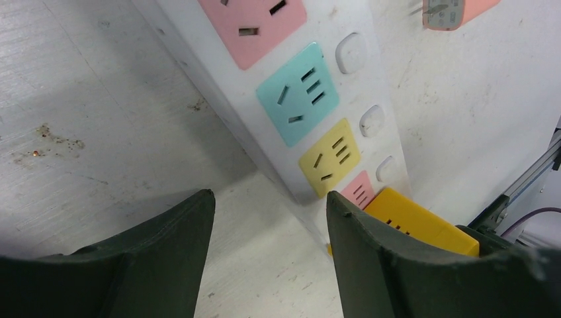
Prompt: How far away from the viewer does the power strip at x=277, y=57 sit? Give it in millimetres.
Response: Around 108 millimetres.

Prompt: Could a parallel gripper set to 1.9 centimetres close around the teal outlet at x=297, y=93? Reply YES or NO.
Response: NO.

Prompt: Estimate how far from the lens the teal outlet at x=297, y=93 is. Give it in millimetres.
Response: The teal outlet at x=297, y=93 sits about 120 millimetres away.

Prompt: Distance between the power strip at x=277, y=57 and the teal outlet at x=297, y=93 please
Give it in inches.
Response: I get 0.7 inches.

